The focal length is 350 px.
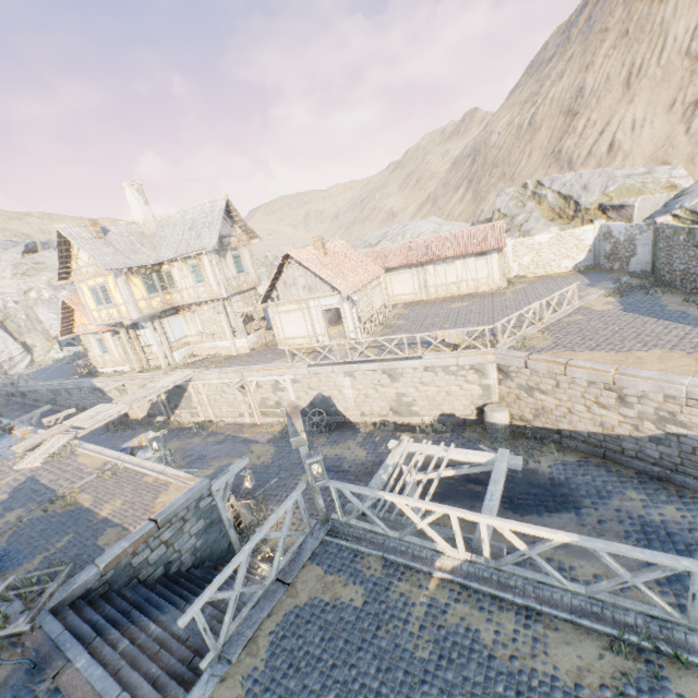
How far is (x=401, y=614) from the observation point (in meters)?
5.60

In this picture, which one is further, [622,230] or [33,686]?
[622,230]

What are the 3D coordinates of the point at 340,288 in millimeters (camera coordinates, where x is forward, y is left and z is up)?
(18906, 443, 3279)

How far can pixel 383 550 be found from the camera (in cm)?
676

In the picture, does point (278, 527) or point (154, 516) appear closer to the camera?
point (154, 516)

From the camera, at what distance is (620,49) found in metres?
50.0

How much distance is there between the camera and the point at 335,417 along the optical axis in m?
18.7

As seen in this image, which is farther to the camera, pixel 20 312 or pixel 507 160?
pixel 507 160

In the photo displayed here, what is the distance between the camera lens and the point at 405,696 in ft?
15.1

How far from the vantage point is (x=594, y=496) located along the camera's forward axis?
10.8 meters

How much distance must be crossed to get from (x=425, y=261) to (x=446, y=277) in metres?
2.17

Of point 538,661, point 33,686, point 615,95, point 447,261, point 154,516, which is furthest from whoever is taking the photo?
point 615,95

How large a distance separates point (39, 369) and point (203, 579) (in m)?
39.1

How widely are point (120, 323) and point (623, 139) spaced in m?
56.4

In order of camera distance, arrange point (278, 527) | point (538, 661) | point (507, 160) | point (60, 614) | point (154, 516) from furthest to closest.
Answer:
1. point (507, 160)
2. point (278, 527)
3. point (154, 516)
4. point (60, 614)
5. point (538, 661)

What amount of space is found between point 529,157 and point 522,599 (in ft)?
214

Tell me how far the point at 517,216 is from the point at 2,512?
121 ft

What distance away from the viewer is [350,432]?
17.5 meters

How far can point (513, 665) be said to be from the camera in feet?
15.3

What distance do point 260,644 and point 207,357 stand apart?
20819mm

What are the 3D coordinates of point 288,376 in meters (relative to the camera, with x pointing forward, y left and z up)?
(18.73, 3.25, -1.49)

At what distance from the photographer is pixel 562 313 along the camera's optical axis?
57.0 feet

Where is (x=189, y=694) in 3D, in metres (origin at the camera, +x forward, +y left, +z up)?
(5.18, 2.37, -5.13)
